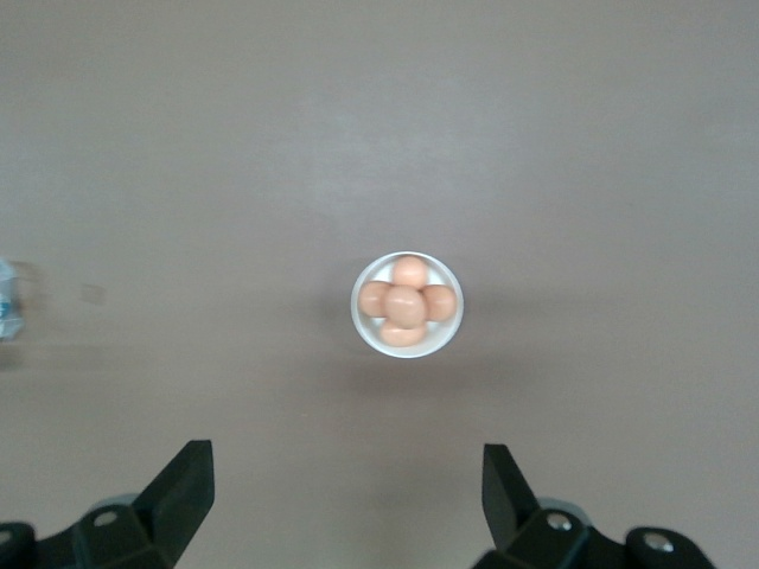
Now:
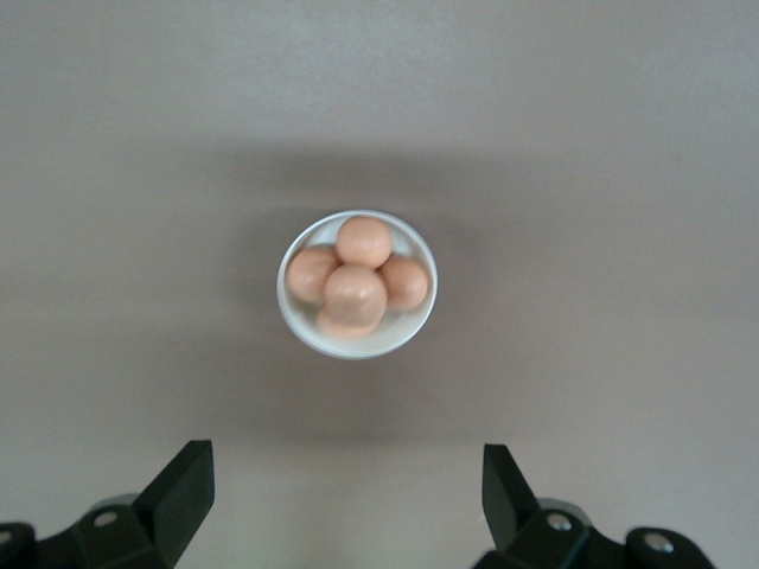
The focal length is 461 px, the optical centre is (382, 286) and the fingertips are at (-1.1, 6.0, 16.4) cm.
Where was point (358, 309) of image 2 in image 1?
[406, 313]
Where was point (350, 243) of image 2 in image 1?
[399, 272]
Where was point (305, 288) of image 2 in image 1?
[370, 306]
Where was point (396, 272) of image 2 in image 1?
[432, 292]
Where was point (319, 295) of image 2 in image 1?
[380, 310]
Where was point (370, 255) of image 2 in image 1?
[413, 279]
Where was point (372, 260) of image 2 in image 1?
[415, 283]
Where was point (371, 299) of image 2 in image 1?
[415, 308]
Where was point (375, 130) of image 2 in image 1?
[413, 203]
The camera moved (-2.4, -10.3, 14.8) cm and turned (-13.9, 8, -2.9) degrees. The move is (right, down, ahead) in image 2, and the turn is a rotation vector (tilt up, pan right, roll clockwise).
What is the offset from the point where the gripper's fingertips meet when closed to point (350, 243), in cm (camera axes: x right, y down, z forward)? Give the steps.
In image 1: (399, 272)
Lens distortion: small
Without the rotation = (399, 272) rotated by (13.9, -8, 2.9) degrees = (337, 156)
Disparity in y = 156 − 243 = -87 px
Pixels from centre = 156 − 286 = -130 px
Depth = (focal length × move down − pixels from centre × move ahead) ÷ disparity = (461 × (-10.3) − (-130) × 14.8) ÷ (-87) = (-4748.3 − (-1924)) ÷ (-87) = -2824.3 ÷ (-87) = 32.5 cm
Right of the camera = (x − centre x) × depth ÷ focal length = (350 − 382) × 32.5 ÷ 461 = -2.3 cm
Down from the camera = (y − centre y) × depth ÷ focal length = (243 − 286) × 32.5 ÷ 461 = -3.0 cm
Offset = (right, down, depth) − fingertips = (-2.3, -3.0, 32.5) − (-1.1, 6.0, 16.4) = (-1.2, -9.0, 16.1) cm
Between the fingers? no
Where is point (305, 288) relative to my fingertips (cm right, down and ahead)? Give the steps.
In image 1: (370, 306)
Lens distortion: small
Without the rotation = (370, 306) rotated by (13.9, -8, 2.9) degrees = (306, 190)
Disparity in y = 190 − 288 = -98 px
Pixels from centre = 190 − 286 = -96 px
Depth = (focal length × move down − pixels from centre × move ahead) ÷ disparity = (461 × (-10.3) − (-96) × 14.8) ÷ (-98) = (-4748.3 − (-1420.8)) ÷ (-98) = -3327.5 ÷ (-98) = 34.0 cm
Right of the camera = (x − centre x) × depth ÷ focal length = (305 − 382) × 34.0 ÷ 461 = -5.7 cm
Down from the camera = (y − centre y) × depth ÷ focal length = (288 − 286) × 34.0 ÷ 461 = 0.1 cm
Offset = (right, down, depth) − fingertips = (-5.7, 0.1, 34.0) − (-1.1, 6.0, 16.4) = (-4.6, -5.9, 17.6) cm
Between the fingers? no
